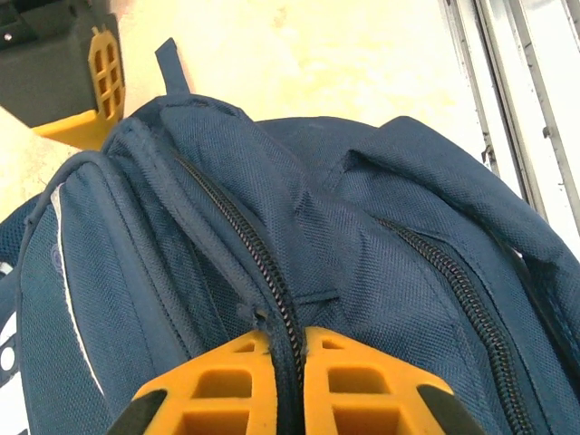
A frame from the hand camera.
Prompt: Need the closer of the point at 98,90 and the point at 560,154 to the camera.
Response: the point at 98,90

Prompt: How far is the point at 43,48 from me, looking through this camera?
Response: ~0.164 meters

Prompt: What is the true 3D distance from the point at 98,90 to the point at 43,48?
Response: ~0.027 meters

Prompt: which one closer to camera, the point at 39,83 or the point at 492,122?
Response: the point at 39,83

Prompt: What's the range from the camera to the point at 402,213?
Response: ~0.133 meters

